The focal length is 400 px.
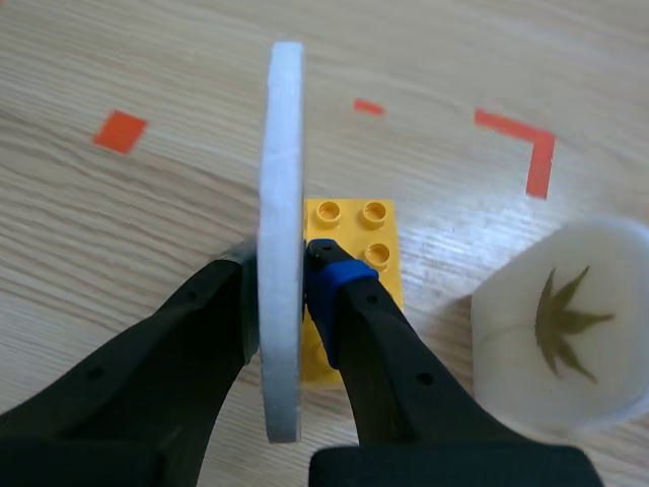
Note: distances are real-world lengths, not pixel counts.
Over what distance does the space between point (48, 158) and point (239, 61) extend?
10.2cm

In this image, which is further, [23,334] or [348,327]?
[23,334]

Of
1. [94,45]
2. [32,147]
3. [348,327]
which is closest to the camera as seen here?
[348,327]

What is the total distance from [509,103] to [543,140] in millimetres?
26

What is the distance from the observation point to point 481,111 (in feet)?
0.683

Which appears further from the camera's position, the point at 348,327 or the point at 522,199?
the point at 522,199

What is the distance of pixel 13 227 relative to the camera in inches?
6.60

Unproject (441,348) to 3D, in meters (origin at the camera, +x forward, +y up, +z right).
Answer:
(0.169, -0.046, 0.047)

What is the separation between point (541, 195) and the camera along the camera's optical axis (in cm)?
19.6

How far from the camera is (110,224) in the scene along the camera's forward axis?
172mm

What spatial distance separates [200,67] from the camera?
20.1 cm

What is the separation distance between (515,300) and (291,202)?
0.107 m

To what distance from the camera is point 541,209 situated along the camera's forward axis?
0.636 ft

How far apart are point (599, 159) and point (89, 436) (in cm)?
24.1

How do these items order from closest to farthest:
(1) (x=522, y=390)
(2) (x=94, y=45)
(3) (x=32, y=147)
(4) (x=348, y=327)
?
(4) (x=348, y=327)
(1) (x=522, y=390)
(3) (x=32, y=147)
(2) (x=94, y=45)

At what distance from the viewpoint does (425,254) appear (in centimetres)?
18.1

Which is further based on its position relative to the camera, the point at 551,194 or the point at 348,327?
the point at 551,194

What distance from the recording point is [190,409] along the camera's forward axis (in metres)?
0.083

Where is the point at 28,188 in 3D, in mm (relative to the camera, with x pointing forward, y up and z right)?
(174, 24, -134)

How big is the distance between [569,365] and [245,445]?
0.383 ft

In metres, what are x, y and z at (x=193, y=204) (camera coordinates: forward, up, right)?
(0.178, 0.017, -0.062)

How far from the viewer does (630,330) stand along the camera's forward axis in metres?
0.100

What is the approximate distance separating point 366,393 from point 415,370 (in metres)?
0.018
